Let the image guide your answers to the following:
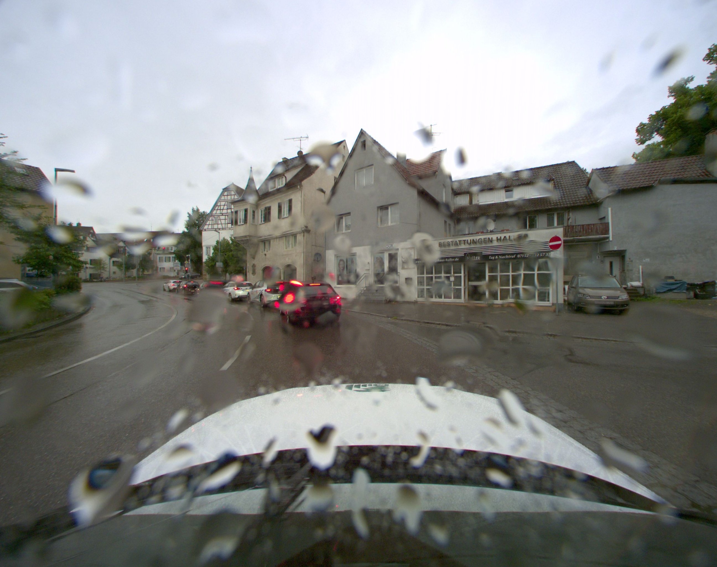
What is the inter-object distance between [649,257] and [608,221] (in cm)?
327

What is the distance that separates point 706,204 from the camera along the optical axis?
16494 millimetres

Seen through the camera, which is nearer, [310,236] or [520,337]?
[520,337]

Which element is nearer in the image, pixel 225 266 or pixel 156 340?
pixel 156 340

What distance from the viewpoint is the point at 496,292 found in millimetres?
14102

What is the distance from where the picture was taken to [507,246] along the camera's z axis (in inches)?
530

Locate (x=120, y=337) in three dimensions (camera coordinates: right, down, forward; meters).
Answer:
(-7.20, 1.63, 7.95)

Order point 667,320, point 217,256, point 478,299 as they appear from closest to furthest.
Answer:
1. point 667,320
2. point 478,299
3. point 217,256

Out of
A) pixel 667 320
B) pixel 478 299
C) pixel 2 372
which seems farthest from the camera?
pixel 478 299

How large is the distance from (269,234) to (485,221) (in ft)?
64.4

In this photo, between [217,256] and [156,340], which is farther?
[217,256]

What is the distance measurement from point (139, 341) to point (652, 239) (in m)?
27.5

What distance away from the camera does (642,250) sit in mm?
17900

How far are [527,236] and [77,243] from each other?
22747 millimetres

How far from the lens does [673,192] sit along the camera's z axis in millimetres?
17187

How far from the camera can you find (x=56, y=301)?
1160 cm

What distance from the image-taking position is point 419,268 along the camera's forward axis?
1614cm

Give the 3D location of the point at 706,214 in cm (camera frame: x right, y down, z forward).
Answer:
(2109, -408, 1649)

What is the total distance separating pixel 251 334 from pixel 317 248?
1653 cm

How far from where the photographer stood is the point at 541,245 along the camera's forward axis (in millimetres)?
13140

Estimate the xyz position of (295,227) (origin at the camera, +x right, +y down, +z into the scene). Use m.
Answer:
(-5.80, -4.58, 22.78)

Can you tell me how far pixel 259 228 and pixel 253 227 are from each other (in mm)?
588

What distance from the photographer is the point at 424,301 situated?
1555 centimetres
